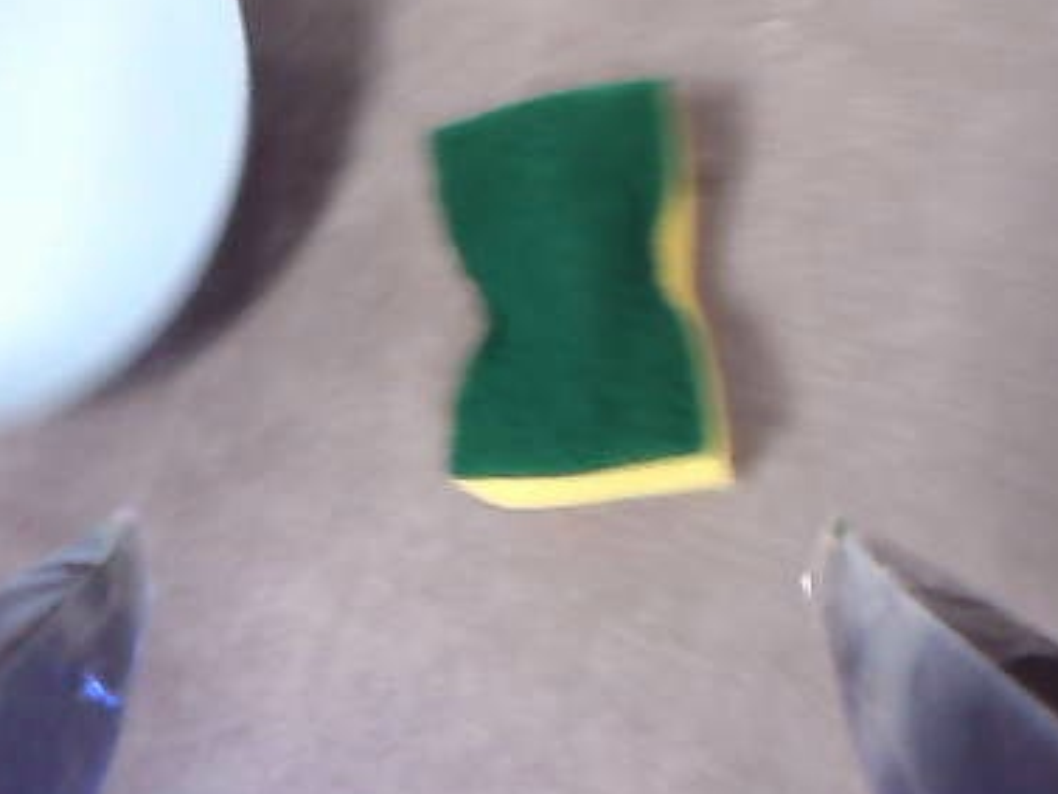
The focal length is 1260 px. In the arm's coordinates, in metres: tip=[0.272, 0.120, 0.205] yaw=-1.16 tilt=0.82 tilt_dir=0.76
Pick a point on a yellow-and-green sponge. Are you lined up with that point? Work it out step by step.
Yellow-and-green sponge: at (579, 295)
Where the gripper would land if lowered straight down: (775, 746)
Offset right in the picture ≈ -0.033 m
Offset up in the picture ≈ 0.102 m
Picture right, in the arm's axes = (cos(yaw), sin(yaw)) = (cos(-1.16), sin(-1.16)) = (0.399, -0.917)
Picture up, in the arm's axes = (-sin(yaw), cos(yaw)) = (0.917, 0.399)
Move = offset right × picture right + offset up × picture up = -0.033 × (0.399, -0.917) + 0.102 × (0.917, 0.399) = (0.080, 0.071) m
Goal = tip + move = (0.272, 0.120) + (0.080, 0.071) = (0.352, 0.191) m
Length of the move = √(0.080² + 0.071²) = 0.107 m
Lined up (within 0.02 m)? 0.107 ≥ 0.02, so no
